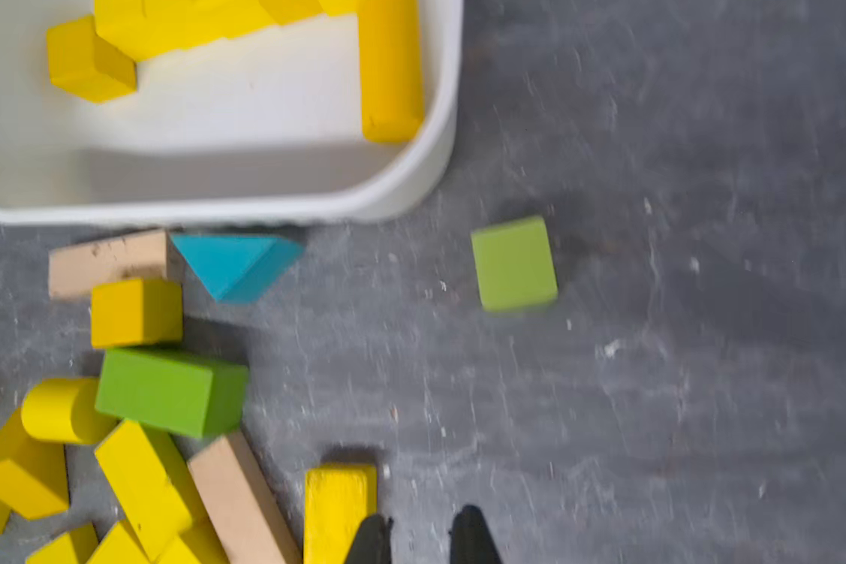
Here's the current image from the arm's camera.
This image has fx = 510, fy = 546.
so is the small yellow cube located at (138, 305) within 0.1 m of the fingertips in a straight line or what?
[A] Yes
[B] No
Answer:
[B]
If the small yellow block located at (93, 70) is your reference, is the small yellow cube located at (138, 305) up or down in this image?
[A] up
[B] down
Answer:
[B]
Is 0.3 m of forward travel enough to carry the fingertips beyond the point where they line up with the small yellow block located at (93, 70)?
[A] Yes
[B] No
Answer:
[A]
